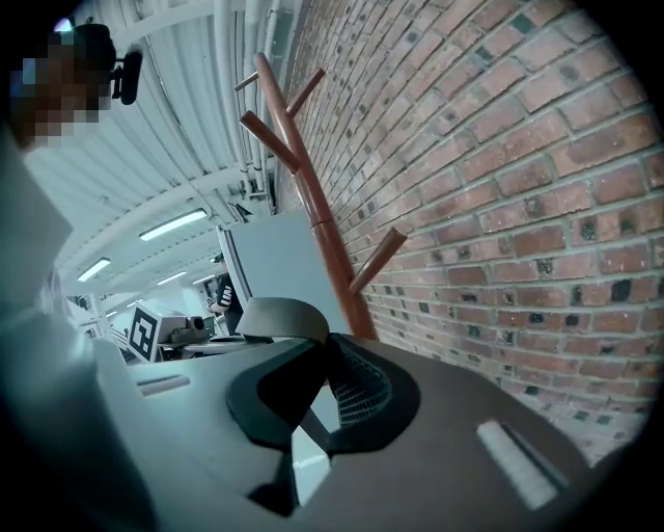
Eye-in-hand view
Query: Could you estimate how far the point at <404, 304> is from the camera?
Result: 0.6m
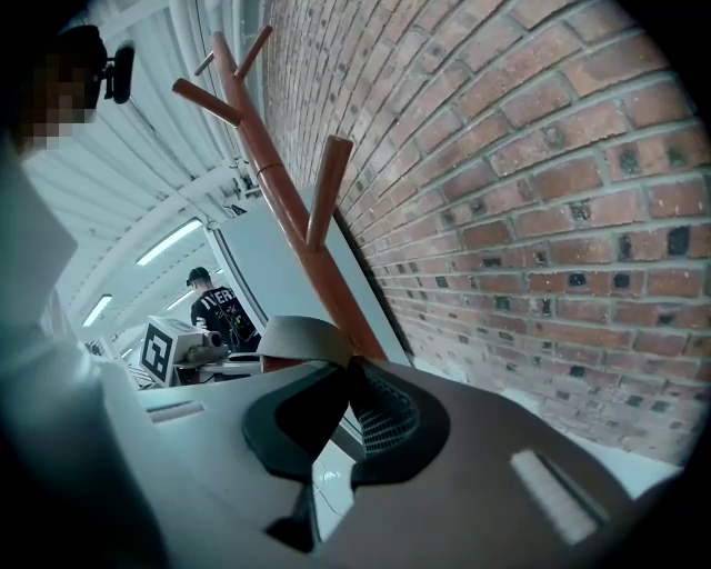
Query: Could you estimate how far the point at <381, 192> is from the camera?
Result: 0.5m
